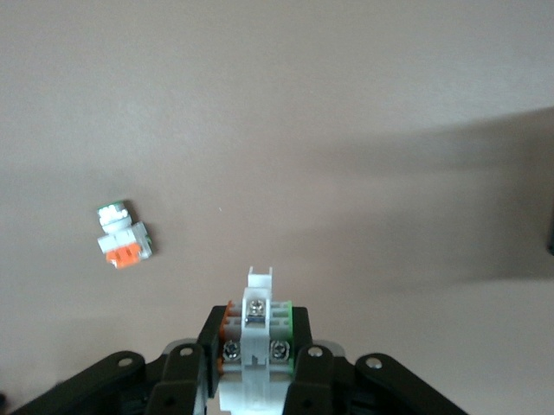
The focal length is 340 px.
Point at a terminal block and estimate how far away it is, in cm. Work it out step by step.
Position in the image: (125, 242)
Edge pixels: (107, 205), (134, 263)
Span in pixels = sqrt((134 - 107)^2 + (263 - 205)^2) = 64 px
Real span: about 6.3 cm
Distance from the camera = focal length * real span / span in pixels = 340 * 6.3 / 64 = 33.5 cm
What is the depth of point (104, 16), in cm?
30.9
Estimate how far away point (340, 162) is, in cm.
33.8
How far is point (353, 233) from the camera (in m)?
0.35
